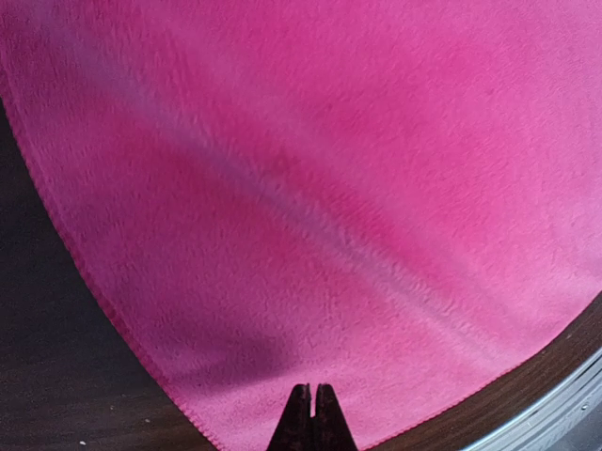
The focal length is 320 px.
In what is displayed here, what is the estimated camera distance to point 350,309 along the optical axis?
0.345 ft

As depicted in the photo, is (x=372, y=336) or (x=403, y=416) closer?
(x=372, y=336)

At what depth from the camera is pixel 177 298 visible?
93 mm

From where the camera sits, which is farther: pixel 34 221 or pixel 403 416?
pixel 403 416

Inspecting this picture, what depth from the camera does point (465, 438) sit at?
6.28 inches

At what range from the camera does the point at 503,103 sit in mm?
95

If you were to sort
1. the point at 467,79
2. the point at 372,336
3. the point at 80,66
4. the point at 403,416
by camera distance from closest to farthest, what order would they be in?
the point at 80,66, the point at 467,79, the point at 372,336, the point at 403,416

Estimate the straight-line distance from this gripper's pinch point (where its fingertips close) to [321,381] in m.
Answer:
0.02

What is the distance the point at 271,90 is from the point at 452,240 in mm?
79

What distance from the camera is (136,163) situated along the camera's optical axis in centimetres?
8.0

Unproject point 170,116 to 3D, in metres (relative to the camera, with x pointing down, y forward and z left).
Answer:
(-0.033, 0.078, 0.039)

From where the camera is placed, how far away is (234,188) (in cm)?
8.7

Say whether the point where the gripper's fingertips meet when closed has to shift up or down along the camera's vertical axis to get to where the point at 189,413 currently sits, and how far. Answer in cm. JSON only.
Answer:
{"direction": "down", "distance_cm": 2.0}

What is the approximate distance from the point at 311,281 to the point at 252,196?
0.106 ft

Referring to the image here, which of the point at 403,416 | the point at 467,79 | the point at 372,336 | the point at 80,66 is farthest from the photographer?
the point at 403,416

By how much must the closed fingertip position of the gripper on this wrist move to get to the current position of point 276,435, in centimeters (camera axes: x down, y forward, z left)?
(-0.5, -2.8, 0.9)

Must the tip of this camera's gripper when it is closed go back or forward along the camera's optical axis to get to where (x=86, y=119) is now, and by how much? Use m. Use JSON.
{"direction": "back", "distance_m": 0.020}

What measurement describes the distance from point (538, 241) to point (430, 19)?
104mm

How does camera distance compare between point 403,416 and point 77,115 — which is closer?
point 77,115

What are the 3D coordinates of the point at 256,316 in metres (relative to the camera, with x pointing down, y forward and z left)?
(0.026, 0.100, 0.017)

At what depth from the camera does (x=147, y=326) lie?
9.4 cm

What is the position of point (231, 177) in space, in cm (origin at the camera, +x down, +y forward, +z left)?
(-1.6, 8.6, 2.2)

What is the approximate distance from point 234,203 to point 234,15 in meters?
0.06

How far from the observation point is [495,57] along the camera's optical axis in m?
0.09

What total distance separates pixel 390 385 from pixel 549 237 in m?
0.10

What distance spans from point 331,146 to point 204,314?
0.07 metres

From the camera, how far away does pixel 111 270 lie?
0.09 m
